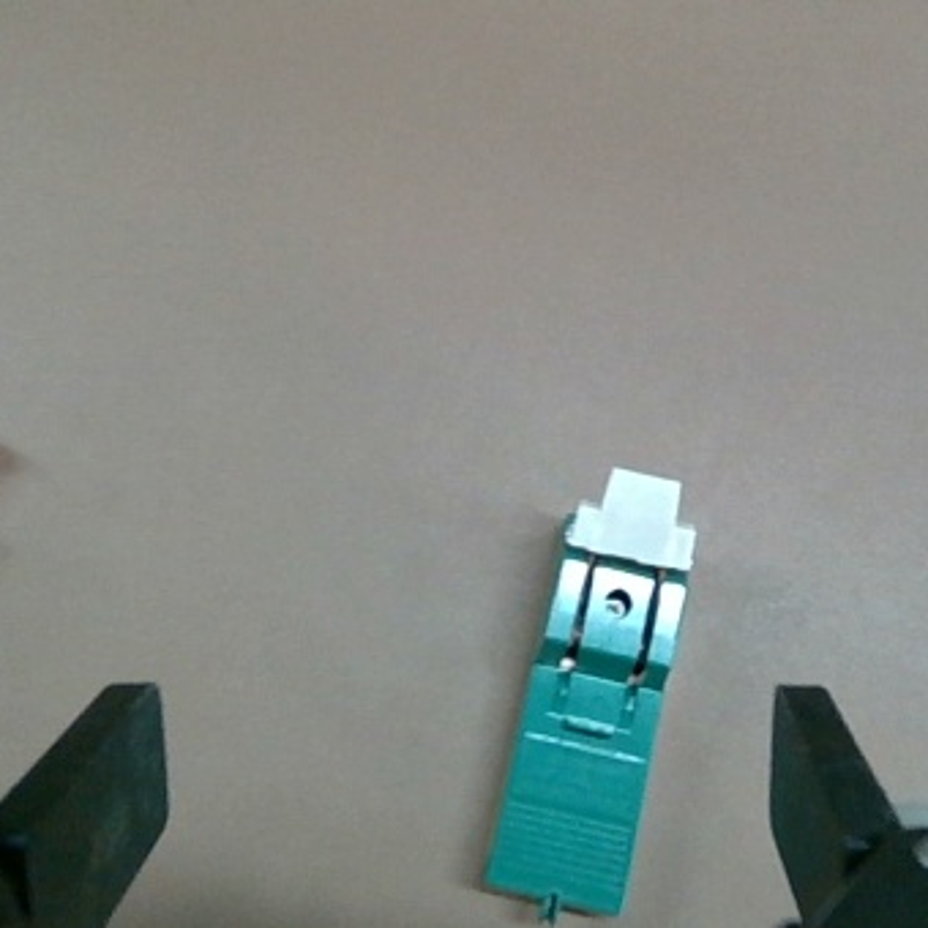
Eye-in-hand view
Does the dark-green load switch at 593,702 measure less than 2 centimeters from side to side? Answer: No.
